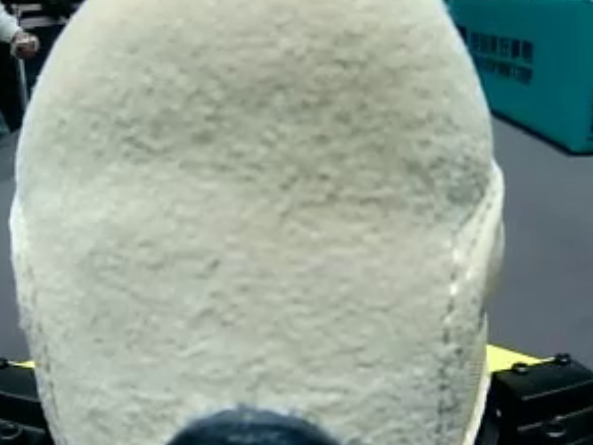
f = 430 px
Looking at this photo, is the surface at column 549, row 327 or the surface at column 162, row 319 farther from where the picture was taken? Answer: The surface at column 549, row 327.
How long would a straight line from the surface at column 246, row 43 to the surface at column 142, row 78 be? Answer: About 1.3 cm.
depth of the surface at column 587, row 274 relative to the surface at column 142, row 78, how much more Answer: About 13.4 cm.
